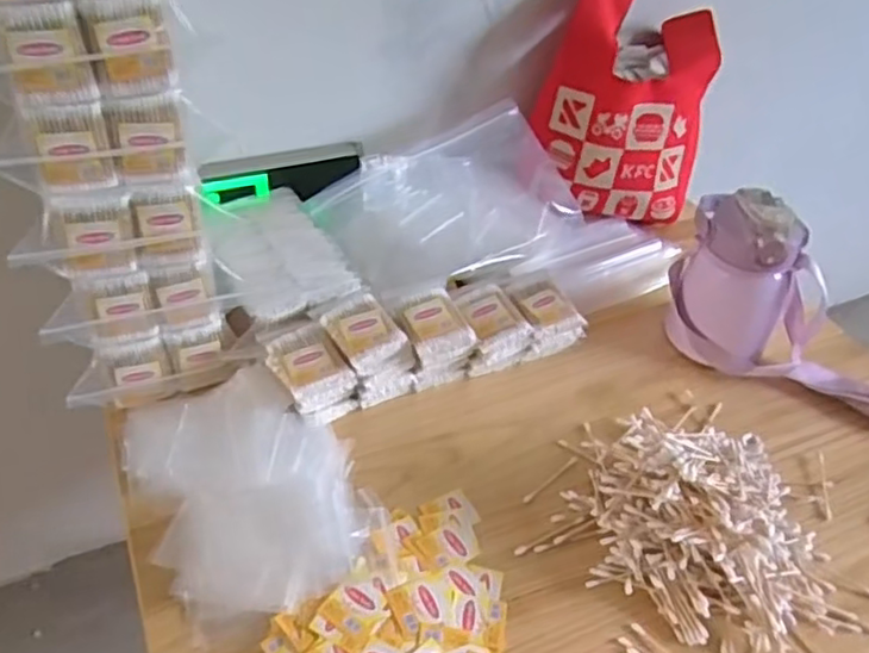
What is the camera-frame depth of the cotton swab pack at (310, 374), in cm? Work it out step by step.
Edges: (286, 332), (336, 405)
Actual size across the view ≈ 8.2 cm
Apparent size = √((336 − 286)² + (405 − 332)²) = 88 px
Focal length ≈ 760 px
Distance from the camera = focal length × actual size / apparent size = 760 × 8.2 / 88 = 70.8 cm
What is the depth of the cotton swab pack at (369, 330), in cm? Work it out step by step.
Edges: (334, 302), (386, 365)
Actual size across the view ≈ 7.6 cm
Apparent size = √((386 − 334)² + (365 − 302)²) = 82 px
Distance from the camera = focal length × actual size / apparent size = 760 × 7.6 / 82 = 70.4 cm
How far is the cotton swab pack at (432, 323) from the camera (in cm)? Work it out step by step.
Edges: (417, 293), (452, 363)
Actual size across the view ≈ 7.4 cm
Apparent size = √((452 − 417)² + (363 − 293)²) = 78 px
Distance from the camera = focal length × actual size / apparent size = 760 × 7.4 / 78 = 72.1 cm
